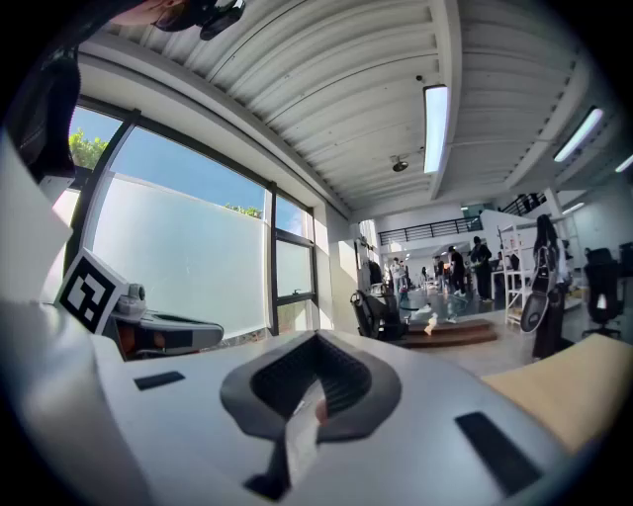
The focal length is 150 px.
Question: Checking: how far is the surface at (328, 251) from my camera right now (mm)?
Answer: The depth is 2225 millimetres.

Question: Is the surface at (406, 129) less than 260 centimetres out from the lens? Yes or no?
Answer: yes

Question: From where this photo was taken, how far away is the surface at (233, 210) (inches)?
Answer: Depth: 51.6 inches.

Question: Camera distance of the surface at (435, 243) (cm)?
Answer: I'd estimate 397.1 centimetres.

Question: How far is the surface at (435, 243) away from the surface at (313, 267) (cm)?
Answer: It comes to 412.4 centimetres.

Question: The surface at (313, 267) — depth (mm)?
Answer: About 2282 millimetres.

